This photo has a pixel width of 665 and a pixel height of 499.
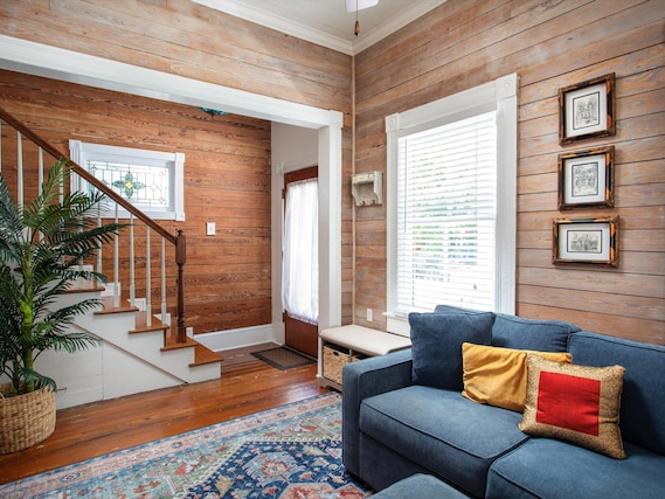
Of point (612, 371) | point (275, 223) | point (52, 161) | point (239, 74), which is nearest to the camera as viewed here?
point (612, 371)

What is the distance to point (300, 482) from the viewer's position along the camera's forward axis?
2.19 metres

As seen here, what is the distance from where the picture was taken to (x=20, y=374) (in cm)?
249

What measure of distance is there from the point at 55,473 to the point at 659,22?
3.91m

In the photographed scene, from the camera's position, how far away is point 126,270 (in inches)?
166

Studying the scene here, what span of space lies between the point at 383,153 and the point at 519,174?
1252 mm

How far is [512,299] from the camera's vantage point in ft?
8.57

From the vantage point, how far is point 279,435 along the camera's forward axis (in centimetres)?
270

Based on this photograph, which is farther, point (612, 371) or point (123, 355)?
point (123, 355)

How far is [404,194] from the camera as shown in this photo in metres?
3.34

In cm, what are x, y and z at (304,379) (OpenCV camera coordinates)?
(-27, 122, 383)

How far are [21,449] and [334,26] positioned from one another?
151 inches

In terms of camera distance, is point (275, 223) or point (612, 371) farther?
point (275, 223)

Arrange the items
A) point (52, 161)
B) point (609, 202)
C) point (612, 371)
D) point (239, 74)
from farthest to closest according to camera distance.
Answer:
point (52, 161), point (239, 74), point (609, 202), point (612, 371)

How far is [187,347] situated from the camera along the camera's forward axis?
3643 mm

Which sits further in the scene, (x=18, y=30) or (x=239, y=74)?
(x=239, y=74)

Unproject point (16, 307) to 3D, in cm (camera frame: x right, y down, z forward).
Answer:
(-205, 38, 260)

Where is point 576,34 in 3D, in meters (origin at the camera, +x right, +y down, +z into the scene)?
(1.35, -1.19, 2.31)

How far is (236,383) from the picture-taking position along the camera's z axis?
12.1ft

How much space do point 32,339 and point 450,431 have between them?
255 centimetres

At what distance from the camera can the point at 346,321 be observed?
151 inches

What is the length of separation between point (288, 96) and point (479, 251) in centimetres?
200

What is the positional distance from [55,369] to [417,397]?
8.96ft
